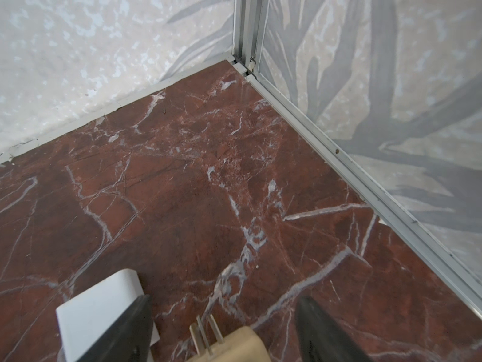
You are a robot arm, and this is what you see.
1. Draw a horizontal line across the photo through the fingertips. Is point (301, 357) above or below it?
In the photo, point (301, 357) is below the fingertips.
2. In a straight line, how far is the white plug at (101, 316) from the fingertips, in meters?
The gap between the jaw tips and the white plug at (101, 316) is about 0.095 meters.
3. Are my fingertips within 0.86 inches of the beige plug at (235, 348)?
nope
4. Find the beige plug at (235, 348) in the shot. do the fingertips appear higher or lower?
In the shot, the fingertips appear higher than the beige plug at (235, 348).
